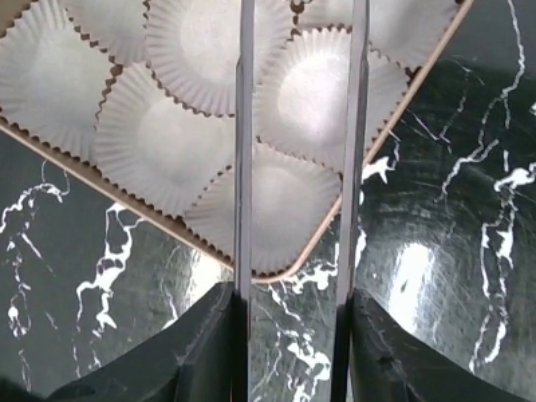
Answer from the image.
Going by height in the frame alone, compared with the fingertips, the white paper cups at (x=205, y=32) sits higher.
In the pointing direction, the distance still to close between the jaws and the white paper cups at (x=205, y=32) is 6.3 in.
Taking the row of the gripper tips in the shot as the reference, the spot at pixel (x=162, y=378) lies below it.
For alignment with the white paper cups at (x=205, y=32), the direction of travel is left.
